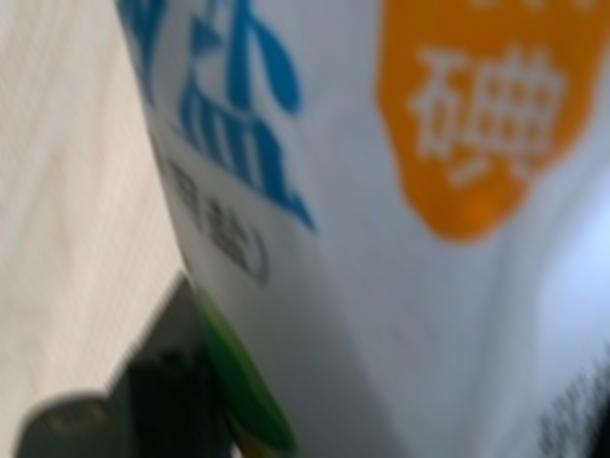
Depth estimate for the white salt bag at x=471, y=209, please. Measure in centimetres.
Approximately 5.1 centimeters
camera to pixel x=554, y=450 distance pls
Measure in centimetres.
Approximately 7.0 centimeters
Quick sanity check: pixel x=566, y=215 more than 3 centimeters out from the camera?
Yes
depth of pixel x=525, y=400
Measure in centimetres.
Approximately 6.2 centimeters
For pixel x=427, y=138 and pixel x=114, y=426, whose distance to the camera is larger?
Pixel x=114, y=426
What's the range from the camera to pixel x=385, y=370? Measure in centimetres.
Approximately 6.1 centimeters
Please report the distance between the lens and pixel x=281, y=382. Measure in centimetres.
Approximately 6.9 centimeters
